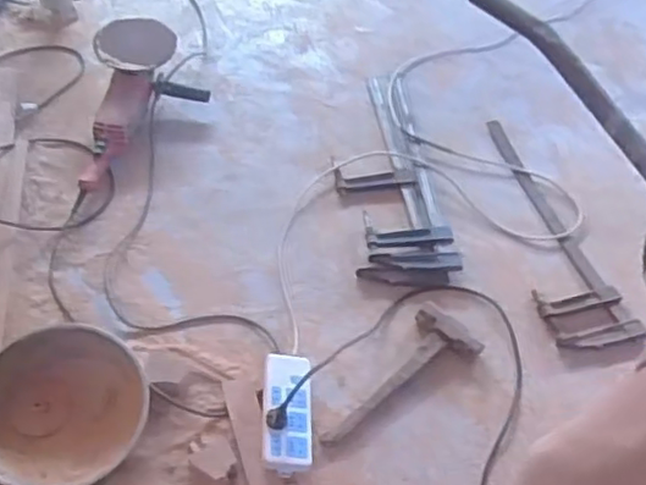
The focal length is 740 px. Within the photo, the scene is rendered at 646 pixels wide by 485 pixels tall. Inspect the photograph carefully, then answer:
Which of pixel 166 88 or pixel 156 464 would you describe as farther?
pixel 166 88

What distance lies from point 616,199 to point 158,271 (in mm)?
932

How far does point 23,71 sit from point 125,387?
79.1 cm

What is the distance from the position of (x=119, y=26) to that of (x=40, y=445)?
845 mm

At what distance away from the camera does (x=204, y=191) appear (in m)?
1.495

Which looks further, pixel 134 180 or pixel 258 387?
pixel 134 180

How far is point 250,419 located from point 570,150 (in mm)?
922

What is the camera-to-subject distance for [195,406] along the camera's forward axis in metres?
1.206

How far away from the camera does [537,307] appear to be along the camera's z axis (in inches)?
55.87

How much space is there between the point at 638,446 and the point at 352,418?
989 millimetres

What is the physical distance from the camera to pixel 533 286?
1443mm

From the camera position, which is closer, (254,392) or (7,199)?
(254,392)

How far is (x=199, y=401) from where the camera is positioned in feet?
3.967

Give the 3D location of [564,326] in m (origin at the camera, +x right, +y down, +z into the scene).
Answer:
(0.442, 0.155, 1.393)

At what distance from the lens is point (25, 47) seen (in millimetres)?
1669

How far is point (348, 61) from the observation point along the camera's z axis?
1.777 m

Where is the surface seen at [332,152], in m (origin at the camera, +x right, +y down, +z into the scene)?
(0.020, -0.192, 1.583)

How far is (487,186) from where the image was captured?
5.146 ft

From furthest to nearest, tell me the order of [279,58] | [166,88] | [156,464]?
[279,58] → [166,88] → [156,464]

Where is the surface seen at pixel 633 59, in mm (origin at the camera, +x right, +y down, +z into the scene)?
(743, -440, 1843)

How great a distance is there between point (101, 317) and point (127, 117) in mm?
429

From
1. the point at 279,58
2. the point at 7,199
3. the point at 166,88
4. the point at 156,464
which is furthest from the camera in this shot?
the point at 279,58

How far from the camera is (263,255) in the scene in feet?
4.651
